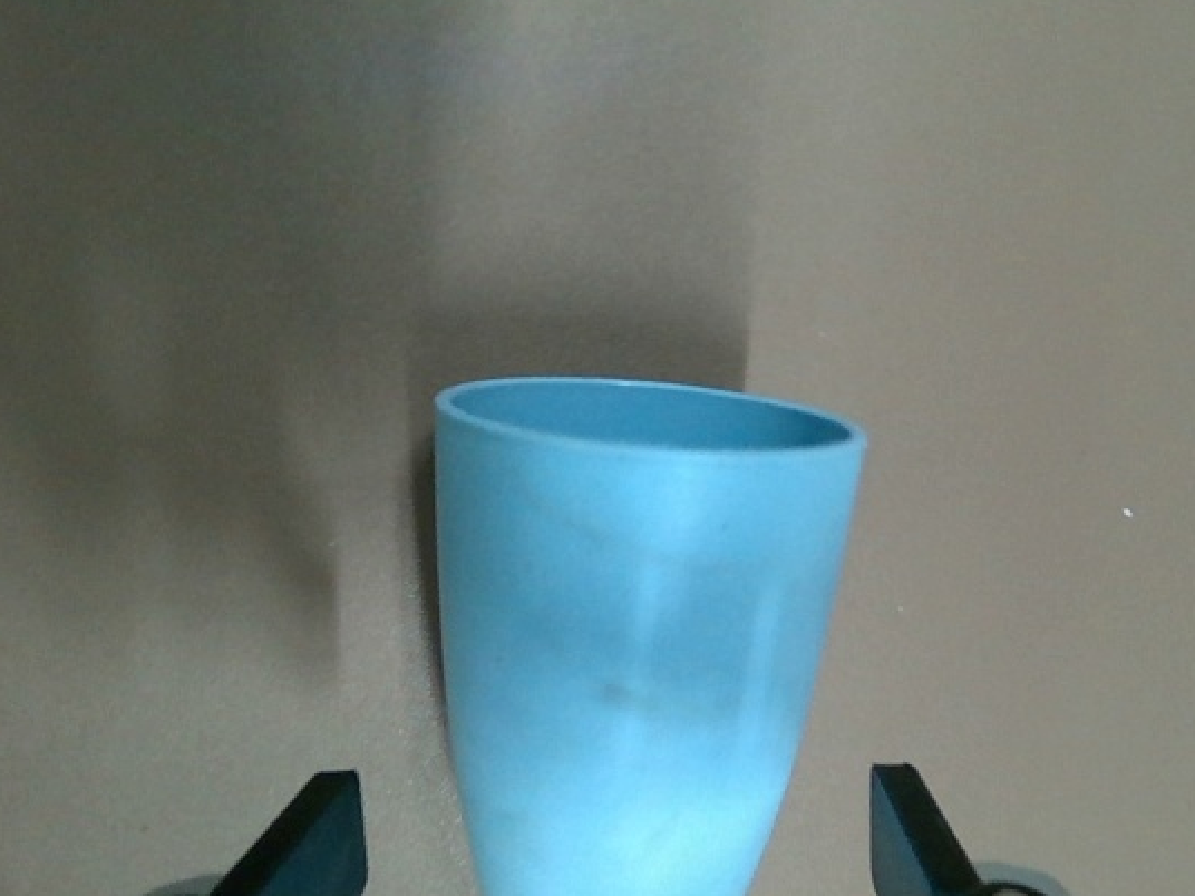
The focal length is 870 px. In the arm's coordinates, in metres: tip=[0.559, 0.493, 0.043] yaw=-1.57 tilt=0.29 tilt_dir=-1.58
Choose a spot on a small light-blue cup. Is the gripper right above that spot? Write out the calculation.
Small light-blue cup: pixel (643, 536)
Spot straight below the gripper: (619, 787)
Offset right in the image ≈ -0.003 m
Offset up in the image ≈ 0.054 m
Image right, in the arm's axes = (cos(yaw), sin(yaw)) = (cos(-1.57), sin(-1.57)) = (0.001, -1.000)
Image up, in the arm's axes = (-sin(yaw), cos(yaw)) = (1.000, 0.001)
Move = offset right · image right + offset up · image up = -0.003 · (0.001, -1.000) + 0.054 · (1.000, 0.001) = (0.054, 0.003) m
Goal = tip + move = (0.559, 0.493) + (0.054, 0.003) = (0.613, 0.496) m
Length of the move = √(0.054² + 0.003²) = 0.054 m
Lined up (within 0.02 m)? 0.054 ≥ 0.02, so no
